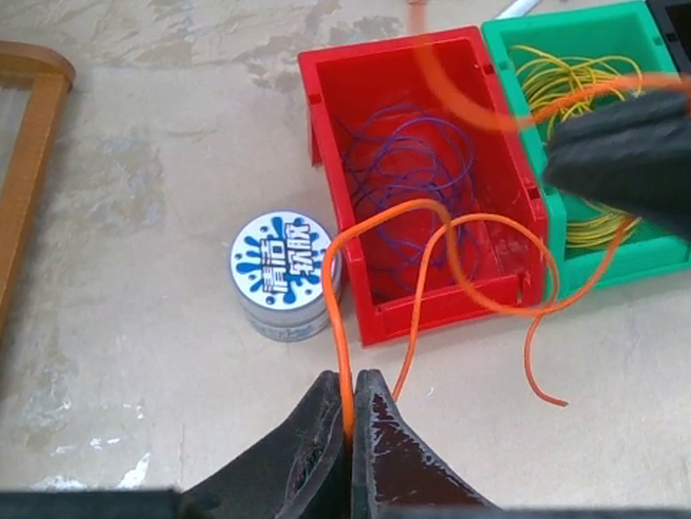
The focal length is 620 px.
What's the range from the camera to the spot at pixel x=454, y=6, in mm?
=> 500 mm from the camera.
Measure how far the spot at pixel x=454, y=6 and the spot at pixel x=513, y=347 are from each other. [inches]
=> They're about 11.0 in apart.
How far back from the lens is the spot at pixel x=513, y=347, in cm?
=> About 40.9 cm from the camera.
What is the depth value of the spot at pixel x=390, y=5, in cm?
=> Around 49.9 cm.
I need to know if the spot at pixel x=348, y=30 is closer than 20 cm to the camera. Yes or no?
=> No.
